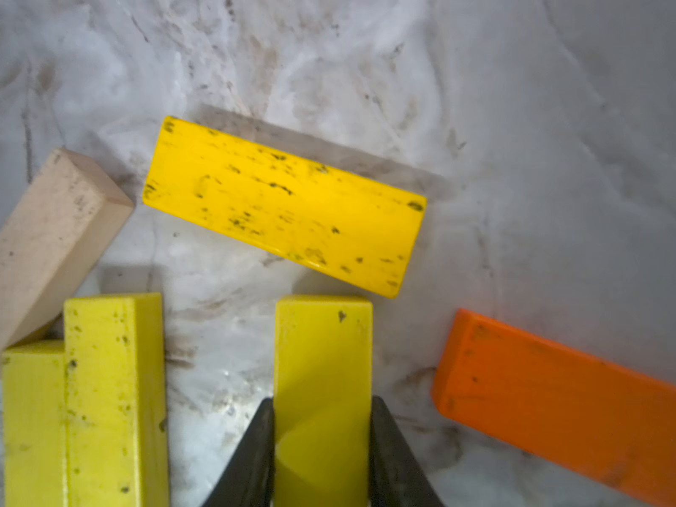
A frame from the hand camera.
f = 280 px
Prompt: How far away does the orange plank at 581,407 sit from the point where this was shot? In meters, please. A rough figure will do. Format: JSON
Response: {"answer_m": 0.08}

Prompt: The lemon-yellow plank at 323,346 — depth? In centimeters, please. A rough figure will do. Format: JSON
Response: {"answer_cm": 8}

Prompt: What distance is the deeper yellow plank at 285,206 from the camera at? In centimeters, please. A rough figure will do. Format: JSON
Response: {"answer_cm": 9}

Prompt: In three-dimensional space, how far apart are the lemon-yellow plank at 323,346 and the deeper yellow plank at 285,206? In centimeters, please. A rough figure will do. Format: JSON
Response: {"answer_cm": 4}

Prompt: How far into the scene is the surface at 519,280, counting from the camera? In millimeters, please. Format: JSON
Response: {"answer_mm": 94}

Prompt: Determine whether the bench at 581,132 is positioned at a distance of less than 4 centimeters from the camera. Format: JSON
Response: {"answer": false}

